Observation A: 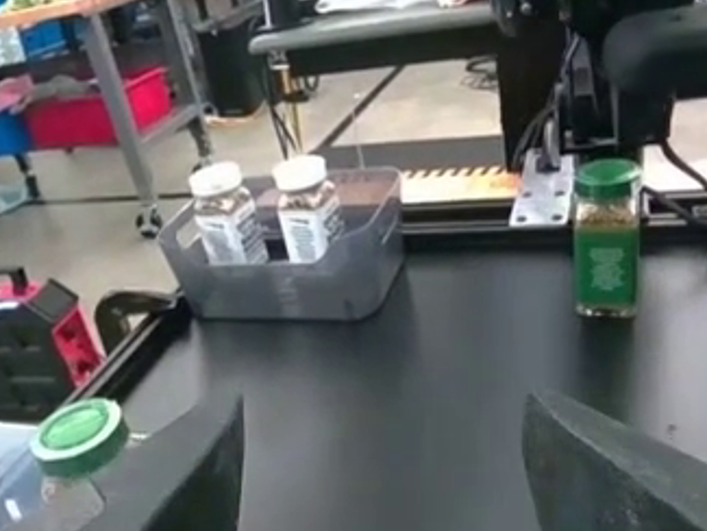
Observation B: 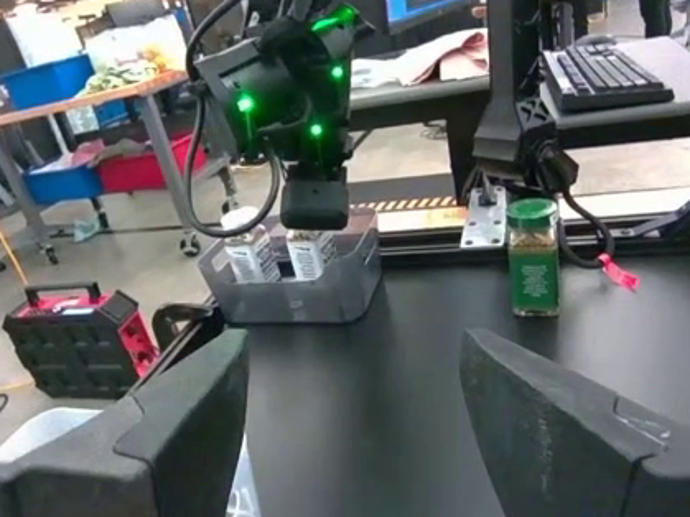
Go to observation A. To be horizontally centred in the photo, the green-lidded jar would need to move left.
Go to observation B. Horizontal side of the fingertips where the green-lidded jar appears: right
